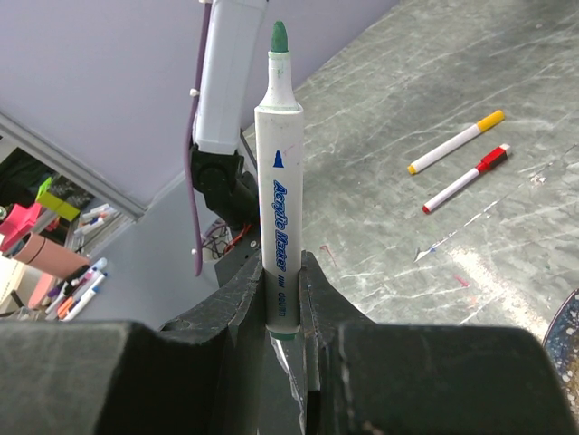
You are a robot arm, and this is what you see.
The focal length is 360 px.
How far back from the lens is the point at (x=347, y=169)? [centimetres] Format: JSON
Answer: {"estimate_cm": 52}
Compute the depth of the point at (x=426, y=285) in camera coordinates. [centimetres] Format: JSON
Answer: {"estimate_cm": 35}
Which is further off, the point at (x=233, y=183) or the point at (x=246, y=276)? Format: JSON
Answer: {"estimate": "point at (x=233, y=183)"}
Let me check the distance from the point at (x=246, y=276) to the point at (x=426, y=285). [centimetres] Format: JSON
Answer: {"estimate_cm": 29}
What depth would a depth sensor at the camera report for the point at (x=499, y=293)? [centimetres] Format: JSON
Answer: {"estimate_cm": 31}
